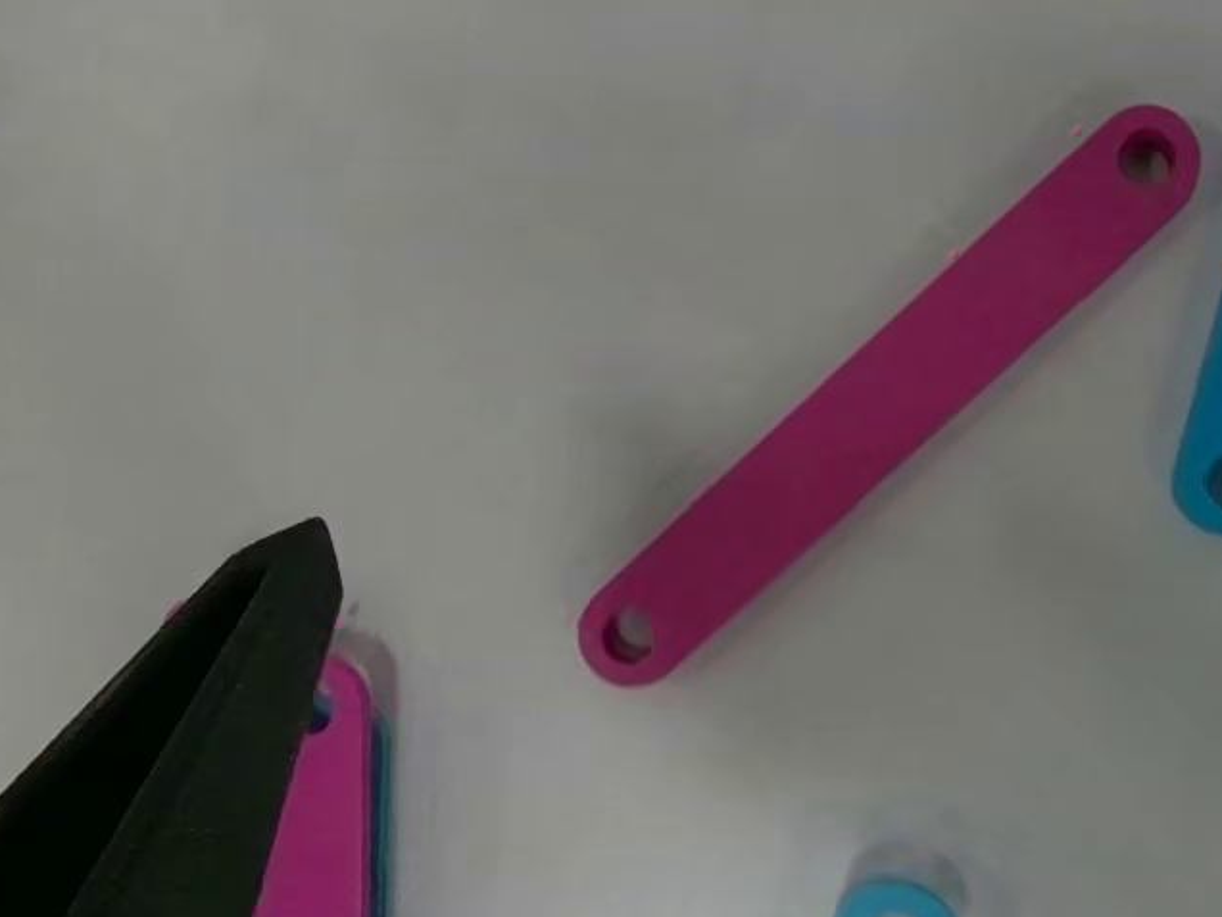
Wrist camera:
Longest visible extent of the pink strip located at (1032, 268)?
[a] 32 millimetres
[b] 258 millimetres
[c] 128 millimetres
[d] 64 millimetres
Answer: [c] 128 millimetres
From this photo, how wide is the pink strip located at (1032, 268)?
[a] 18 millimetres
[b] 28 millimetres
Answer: [a] 18 millimetres
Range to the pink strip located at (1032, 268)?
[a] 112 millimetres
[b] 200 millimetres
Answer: [b] 200 millimetres
